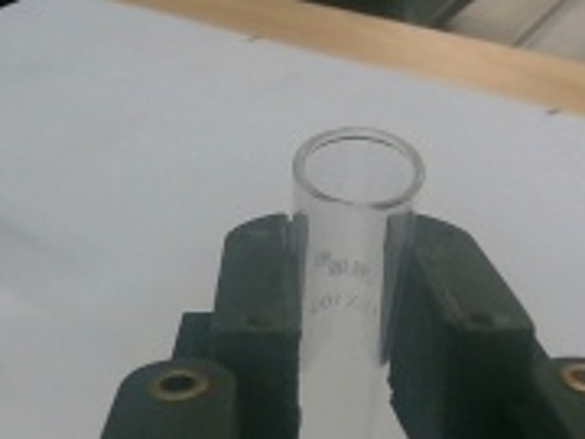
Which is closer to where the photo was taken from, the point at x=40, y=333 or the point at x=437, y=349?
Going with the point at x=437, y=349.

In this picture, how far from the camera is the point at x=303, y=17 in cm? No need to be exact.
About 55 cm.

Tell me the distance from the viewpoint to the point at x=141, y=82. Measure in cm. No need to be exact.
Close to 44 cm.

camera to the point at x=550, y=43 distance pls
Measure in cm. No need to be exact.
It's 194 cm away.

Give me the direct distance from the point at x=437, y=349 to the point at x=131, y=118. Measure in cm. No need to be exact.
My estimate is 35 cm.

